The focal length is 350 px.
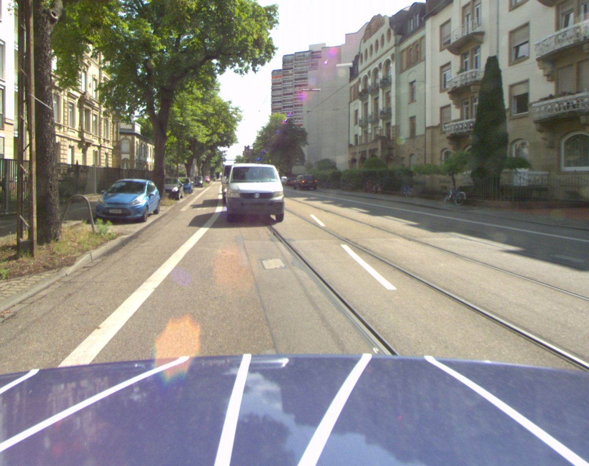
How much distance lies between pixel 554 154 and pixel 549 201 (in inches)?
142

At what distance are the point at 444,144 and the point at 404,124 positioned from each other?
6.95 m

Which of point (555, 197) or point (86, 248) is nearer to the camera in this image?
point (86, 248)

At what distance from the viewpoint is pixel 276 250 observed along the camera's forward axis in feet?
26.5

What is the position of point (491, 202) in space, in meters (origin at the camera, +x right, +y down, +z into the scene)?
(9.05, -1.55, 18.12)

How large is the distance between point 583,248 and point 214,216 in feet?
36.0

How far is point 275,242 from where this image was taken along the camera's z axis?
8988 millimetres

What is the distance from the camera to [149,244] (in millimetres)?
8832

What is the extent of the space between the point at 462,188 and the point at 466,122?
554 cm

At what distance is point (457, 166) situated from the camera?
21.0m

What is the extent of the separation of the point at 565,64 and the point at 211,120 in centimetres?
2589

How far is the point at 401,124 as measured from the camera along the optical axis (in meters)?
37.4

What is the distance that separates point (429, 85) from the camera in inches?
1256

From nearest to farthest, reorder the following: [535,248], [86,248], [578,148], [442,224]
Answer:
[86,248]
[535,248]
[442,224]
[578,148]

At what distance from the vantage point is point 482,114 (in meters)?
18.6

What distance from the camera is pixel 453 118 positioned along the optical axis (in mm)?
29621

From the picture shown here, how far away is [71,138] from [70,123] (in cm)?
199

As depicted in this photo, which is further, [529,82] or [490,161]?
[529,82]

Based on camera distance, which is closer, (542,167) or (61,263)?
(61,263)

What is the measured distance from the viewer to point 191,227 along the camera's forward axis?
1140 centimetres

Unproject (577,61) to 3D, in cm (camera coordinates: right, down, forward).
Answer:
(1433, -891, 1925)

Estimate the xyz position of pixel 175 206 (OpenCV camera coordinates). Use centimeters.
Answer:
(-634, -135, 1791)

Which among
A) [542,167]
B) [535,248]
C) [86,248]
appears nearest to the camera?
[86,248]
